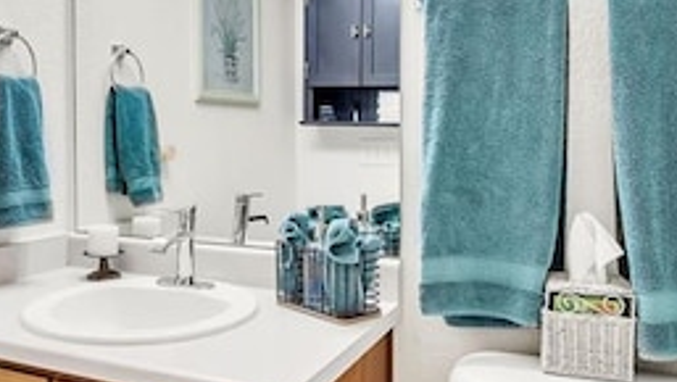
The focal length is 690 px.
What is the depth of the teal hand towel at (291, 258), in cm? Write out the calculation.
Endpoints: (298, 212), (286, 304)
Physical span ≈ 20.1 cm
Span in pixels = √((298 − 286)² + (304 − 212)²) = 93 px
Depth = focal length × physical span / span in pixels = 690 × 20.1 / 93 = 149.1 cm
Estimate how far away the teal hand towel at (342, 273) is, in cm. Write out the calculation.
Endpoints: (342, 217), (344, 318)
Physical span ≈ 20.8 cm
Span in pixels = √((344 − 342)² + (318 − 217)²) = 101 px
Depth = focal length × physical span / span in pixels = 690 × 20.8 / 101 = 142.1 cm
